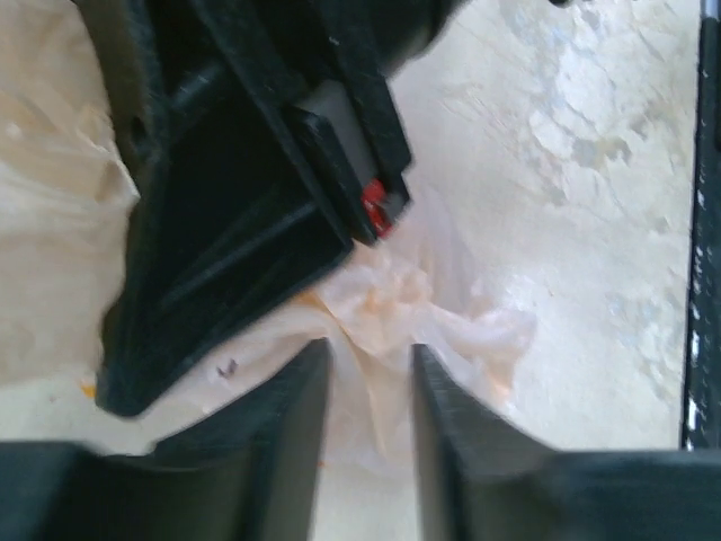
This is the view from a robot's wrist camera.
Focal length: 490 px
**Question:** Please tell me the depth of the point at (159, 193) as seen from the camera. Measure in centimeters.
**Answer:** 10.7 cm

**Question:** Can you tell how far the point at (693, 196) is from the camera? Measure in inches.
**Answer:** 13.7 in

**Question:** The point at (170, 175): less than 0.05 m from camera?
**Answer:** nope

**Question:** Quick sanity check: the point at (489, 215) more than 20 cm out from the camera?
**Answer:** yep

